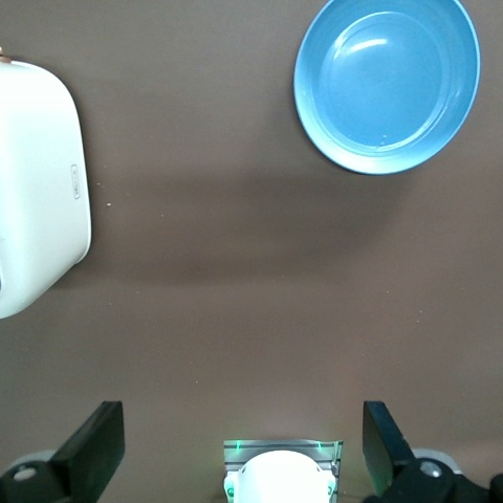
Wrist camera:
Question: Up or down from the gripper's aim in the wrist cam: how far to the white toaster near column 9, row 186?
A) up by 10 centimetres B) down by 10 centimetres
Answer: A

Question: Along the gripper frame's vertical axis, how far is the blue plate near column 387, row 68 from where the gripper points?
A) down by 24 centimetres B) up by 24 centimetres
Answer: B

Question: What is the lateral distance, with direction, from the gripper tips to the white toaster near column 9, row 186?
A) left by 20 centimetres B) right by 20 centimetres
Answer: A

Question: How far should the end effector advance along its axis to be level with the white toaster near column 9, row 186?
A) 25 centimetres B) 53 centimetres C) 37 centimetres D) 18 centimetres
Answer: D

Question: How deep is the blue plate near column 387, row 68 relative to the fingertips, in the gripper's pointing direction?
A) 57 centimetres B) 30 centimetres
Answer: B

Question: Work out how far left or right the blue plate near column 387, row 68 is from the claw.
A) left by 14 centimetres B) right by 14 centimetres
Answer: B

